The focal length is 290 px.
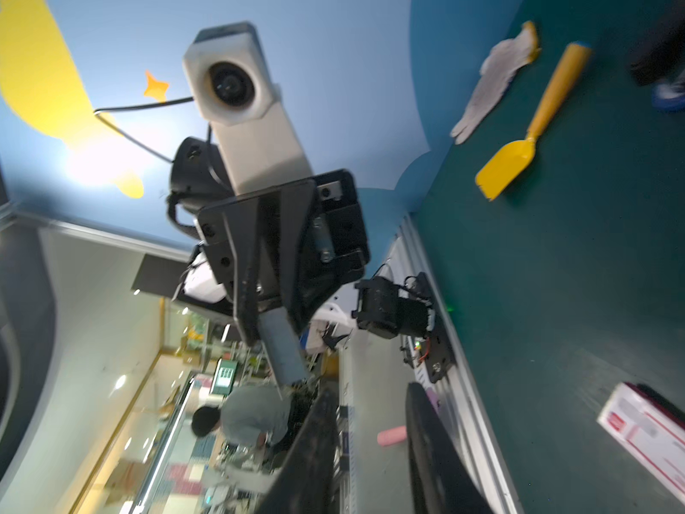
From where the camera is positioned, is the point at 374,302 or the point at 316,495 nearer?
the point at 316,495

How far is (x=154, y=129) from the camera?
0.647 m

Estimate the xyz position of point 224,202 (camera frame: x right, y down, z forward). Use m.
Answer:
(-0.069, -0.031, 0.174)

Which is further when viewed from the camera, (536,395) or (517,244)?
(517,244)

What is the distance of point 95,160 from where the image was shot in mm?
692

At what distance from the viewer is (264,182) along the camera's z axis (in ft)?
0.538

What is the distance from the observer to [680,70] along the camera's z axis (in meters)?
0.214

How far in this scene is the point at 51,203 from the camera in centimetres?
75.9

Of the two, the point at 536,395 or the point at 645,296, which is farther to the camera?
the point at 536,395

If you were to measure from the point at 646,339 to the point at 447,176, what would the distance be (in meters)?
0.439

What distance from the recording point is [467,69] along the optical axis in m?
0.565

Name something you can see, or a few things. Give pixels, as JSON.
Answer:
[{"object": "staples", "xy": [282, 352]}]

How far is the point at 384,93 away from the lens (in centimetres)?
59.9

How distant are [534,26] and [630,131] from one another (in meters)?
0.282

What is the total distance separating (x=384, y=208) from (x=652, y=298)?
58.6 centimetres

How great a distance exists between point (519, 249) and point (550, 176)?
0.094m

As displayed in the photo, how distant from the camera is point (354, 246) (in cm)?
17.9

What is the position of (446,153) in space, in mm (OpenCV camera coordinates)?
(238, -222, 622)
